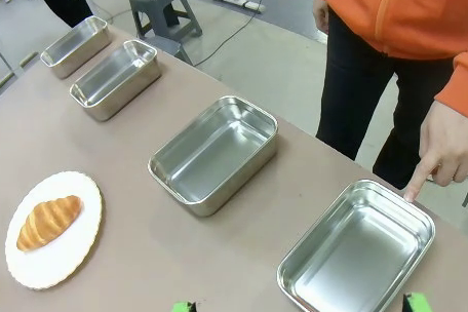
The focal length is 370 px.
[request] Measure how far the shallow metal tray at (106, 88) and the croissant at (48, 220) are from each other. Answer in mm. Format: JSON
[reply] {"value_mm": 340}
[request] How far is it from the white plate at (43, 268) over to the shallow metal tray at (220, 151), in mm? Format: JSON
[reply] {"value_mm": 357}
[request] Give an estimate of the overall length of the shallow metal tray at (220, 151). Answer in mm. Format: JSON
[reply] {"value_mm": 191}
